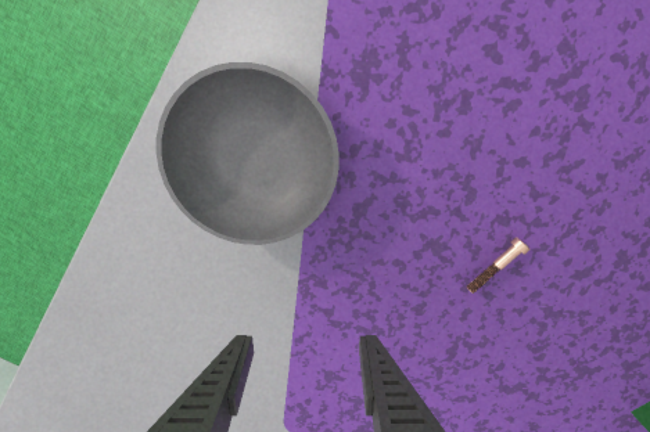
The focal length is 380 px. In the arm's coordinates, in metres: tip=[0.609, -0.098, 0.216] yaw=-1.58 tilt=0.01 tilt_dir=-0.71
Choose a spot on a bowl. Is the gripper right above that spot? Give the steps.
Bowl: pixel (247, 153)
Going straight down, the gripper lands at: (315, 228)
Offset right in the picture ~ -0.042 m
Offset up in the picture ~ 0.054 m
Picture right, in the arm's axes = (cos(yaw), sin(yaw)) = (cos(-1.58), sin(-1.58)) = (-0.009, -1.000)
Picture up, in the arm's axes = (-sin(yaw), cos(yaw)) = (1.000, -0.009)
Move = offset right * picture right + offset up * picture up = -0.042 * (-0.009, -1.000) + 0.054 * (1.000, -0.009) = (0.054, 0.042) m
Goal = tip + move = (0.609, -0.098) + (0.054, 0.042) = (0.663, -0.056) m
Length of the move = sqrt(0.054**2 + 0.042**2) = 0.068 m
Lined up (within 0.02 m)? 0.068 >= 0.02, so no
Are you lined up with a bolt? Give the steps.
Bolt: pixel (499, 265)
Going straight down, the gripper lands at: (315, 228)
Offset right in the picture ~ 0.129 m
Offset up in the picture ~ -0.025 m
Picture right, in the arm's axes = (cos(yaw), sin(yaw)) = (cos(-1.58), sin(-1.58)) = (-0.009, -1.000)
Picture up, in the arm's axes = (-sin(yaw), cos(yaw)) = (1.000, -0.009)
Move = offset right * picture right + offset up * picture up = 0.129 * (-0.009, -1.000) + (-0.025) * (1.000, -0.009) = (-0.026, -0.129) m
Goal = tip + move = (0.609, -0.098) + (-0.026, -0.129) = (0.583, -0.227) m
Length of the move = sqrt((-0.026)**2 + (-0.129)**2) = 0.132 m
Lined up (within 0.02 m)? 0.132 >= 0.02, so no
